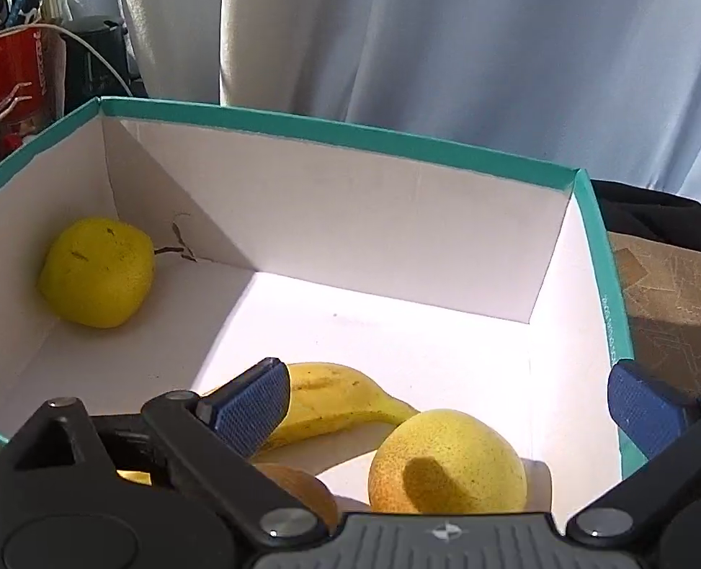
Of the surface at (168, 216) and the surface at (111, 234), the camera is closer to the surface at (111, 234).
Between the surface at (441, 122) and the surface at (145, 323), the one more in the foreground is the surface at (145, 323).
The segment joining the surface at (441, 122) and the surface at (603, 249) has a length of 12.8 inches.
The distance between the lens and the surface at (603, 249) is 7.9 inches.
Measured from the camera, the surface at (390, 249) is 12.0 inches away.
Measured from the camera, the surface at (521, 453) is 9.8 inches away.
Measured point to point, the surface at (145, 323) and the surface at (111, 234) are 2.2 inches apart.
